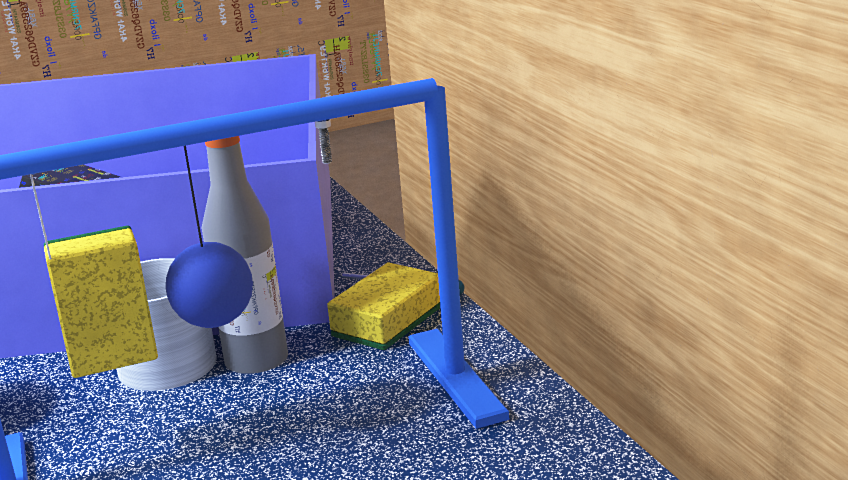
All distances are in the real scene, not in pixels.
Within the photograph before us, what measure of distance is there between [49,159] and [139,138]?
0.064 metres

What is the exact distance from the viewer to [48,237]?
106.1 centimetres

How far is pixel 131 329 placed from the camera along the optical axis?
0.873m

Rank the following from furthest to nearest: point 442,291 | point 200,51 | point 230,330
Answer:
point 200,51 > point 230,330 > point 442,291

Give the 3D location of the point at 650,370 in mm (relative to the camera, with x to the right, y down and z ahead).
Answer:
(274, 158, 1373)

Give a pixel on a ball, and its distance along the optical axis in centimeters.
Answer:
(209,284), 85.4 centimeters

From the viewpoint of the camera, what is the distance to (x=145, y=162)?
144.8cm

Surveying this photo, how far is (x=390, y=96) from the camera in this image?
0.874 m

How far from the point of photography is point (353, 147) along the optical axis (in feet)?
13.799

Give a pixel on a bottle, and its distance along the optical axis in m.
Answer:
[252, 239], 0.993 m

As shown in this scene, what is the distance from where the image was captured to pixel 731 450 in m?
1.251

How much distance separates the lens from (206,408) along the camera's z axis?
99.1 centimetres

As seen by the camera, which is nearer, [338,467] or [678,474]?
[338,467]

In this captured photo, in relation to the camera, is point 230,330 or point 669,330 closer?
point 230,330

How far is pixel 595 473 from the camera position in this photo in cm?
86.2

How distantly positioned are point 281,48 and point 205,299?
3454 millimetres

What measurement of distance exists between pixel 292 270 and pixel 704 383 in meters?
0.492

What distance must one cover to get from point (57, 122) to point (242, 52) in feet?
9.168

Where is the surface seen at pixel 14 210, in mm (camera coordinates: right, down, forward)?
(-378, -27, 1047)
